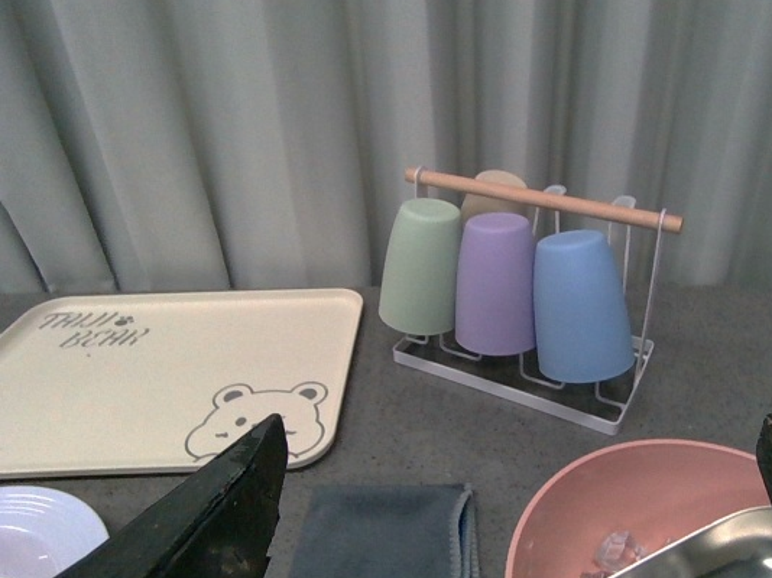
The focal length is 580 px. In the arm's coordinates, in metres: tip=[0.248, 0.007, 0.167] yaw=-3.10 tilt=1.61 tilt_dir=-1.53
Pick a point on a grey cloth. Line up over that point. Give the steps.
Grey cloth: pixel (383, 561)
Spot straight below the gripper: below the image
Gap right in the image ≈ -0.068 m
Gap up in the image ≈ 0.175 m
Image right, in the arm's axes = (cos(yaw), sin(yaw)) = (cos(-3.10), sin(-3.10)) = (-0.999, -0.042)
Image up, in the arm's axes = (-sin(yaw), cos(yaw)) = (0.042, -0.999)
Move = gap right · image right + gap up · image up = -0.068 · (-0.999, -0.042) + 0.175 · (0.042, -0.999) = (0.075, -0.172) m
New position = tip + move = (0.248, 0.007) + (0.075, -0.172) = (0.323, -0.165) m
Length of the move = √(0.075² + (-0.172)²) = 0.188 m
Lined up to begin with (within 0.02 m)? 0.188 ≥ 0.02, so no
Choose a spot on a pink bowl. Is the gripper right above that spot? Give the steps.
Pink bowl: pixel (579, 512)
Spot straight below the gripper: below the image
Gap right in the image ≈ 0.053 m
Gap up in the image ≈ 0.159 m
Image right, in the arm's axes = (cos(yaw), sin(yaw)) = (cos(-3.10), sin(-3.10)) = (-0.999, -0.042)
Image up, in the arm's axes = (-sin(yaw), cos(yaw)) = (0.042, -0.999)
Move = gap right · image right + gap up · image up = 0.053 · (-0.999, -0.042) + 0.159 · (0.042, -0.999) = (-0.046, -0.161) m
New position = tip + move = (0.248, 0.007) + (-0.046, -0.161) = (0.202, -0.154) m
Length of the move = √((-0.046)² + (-0.161)²) = 0.167 m
Lined up (within 0.02 m)? 0.167 ≥ 0.02, so no
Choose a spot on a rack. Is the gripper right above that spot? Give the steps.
Rack: pixel (542, 200)
Spot straight below the gripper: below the image
Gap right in the image ≈ 0.055 m
Gap up in the image ≈ 0.387 m
Image right, in the arm's axes = (cos(yaw), sin(yaw)) = (cos(-3.10), sin(-3.10)) = (-0.999, -0.042)
Image up, in the arm's axes = (-sin(yaw), cos(yaw)) = (0.042, -0.999)
Move = gap right · image right + gap up · image up = 0.055 · (-0.999, -0.042) + 0.387 · (0.042, -0.999) = (-0.039, -0.389) m
New position = tip + move = (0.248, 0.007) + (-0.039, -0.389) = (0.209, -0.382) m
Length of the move = √((-0.039)² + (-0.389)²) = 0.391 m
Lined up (within 0.02 m)? 0.391 ≥ 0.02, so no
